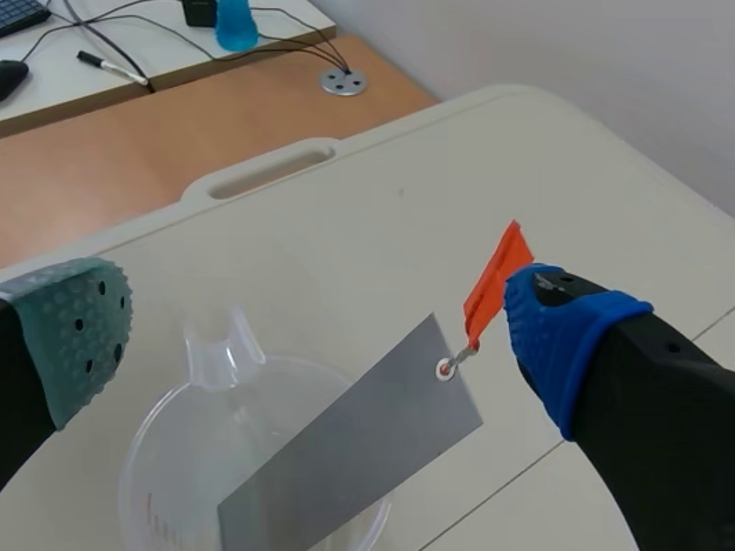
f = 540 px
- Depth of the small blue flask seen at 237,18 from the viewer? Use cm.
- 85.8 centimetres.
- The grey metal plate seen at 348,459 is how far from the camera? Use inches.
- The grey metal plate seen at 348,459 sits about 7.7 inches away.
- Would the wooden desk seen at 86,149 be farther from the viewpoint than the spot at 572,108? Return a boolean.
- True
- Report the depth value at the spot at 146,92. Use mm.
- It's roughly 821 millimetres from the lens.
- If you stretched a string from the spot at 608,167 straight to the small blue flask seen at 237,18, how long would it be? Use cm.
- 67.0 centimetres or so.
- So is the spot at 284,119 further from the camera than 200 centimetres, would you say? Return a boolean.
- False
